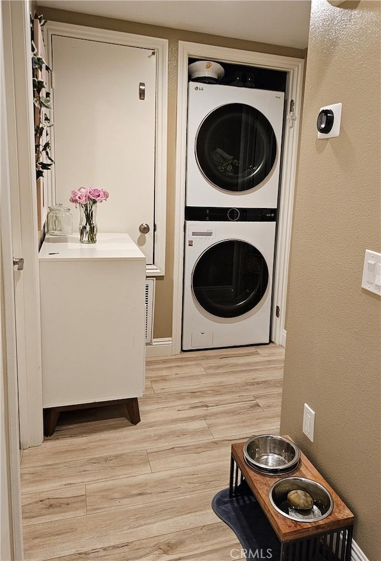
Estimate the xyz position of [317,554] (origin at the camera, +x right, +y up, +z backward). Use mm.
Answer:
(429, -927, -1491)

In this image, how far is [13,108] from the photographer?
6.13ft

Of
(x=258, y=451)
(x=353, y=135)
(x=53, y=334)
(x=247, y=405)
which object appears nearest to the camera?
(x=353, y=135)

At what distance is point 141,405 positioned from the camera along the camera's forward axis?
8.68 feet

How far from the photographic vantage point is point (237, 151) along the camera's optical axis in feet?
10.8

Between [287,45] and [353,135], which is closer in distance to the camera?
[353,135]

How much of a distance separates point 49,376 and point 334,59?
1876 millimetres

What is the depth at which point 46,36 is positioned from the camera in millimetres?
2723

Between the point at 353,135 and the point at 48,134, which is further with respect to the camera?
the point at 48,134

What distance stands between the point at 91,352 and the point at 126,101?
1708mm

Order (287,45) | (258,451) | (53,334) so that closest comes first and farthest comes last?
(258,451), (53,334), (287,45)

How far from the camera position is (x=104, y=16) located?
9.18ft

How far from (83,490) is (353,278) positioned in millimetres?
1451

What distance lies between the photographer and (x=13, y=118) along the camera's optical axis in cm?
188

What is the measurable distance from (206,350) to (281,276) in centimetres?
85

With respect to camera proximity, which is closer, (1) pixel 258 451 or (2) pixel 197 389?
(1) pixel 258 451

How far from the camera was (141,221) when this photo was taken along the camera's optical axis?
10.3ft

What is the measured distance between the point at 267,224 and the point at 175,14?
62.4 inches

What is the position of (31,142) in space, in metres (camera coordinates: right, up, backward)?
(-0.71, 0.61, -1.95)

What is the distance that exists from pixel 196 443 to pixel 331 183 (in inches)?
58.3

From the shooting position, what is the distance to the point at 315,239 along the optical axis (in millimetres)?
1636

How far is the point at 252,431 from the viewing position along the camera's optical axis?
240 centimetres

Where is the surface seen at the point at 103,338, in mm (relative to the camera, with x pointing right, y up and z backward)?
(-450, -300, -2283)
